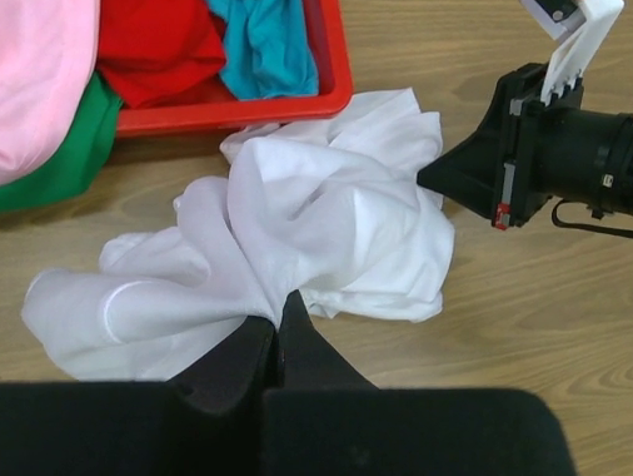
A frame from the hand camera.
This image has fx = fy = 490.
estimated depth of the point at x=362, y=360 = 39.7cm
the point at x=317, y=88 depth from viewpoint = 34.4cm
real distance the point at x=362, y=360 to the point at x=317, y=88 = 21.3cm
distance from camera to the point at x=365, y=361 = 39.7cm
